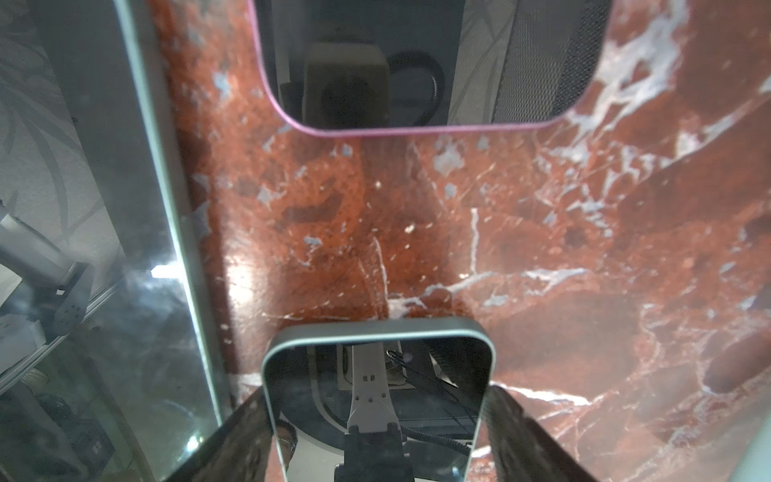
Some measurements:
> What left/right and up/down correction puts the phone near 453,49 dead ahead of the jaws? Tell me briefly.
Adjust 1.5 centimeters to the right and 9.6 centimeters up.
> How far away does the phone near 453,49 sit from the point where this was shot? Tell me briefly.
Depth: 5.5 centimeters.
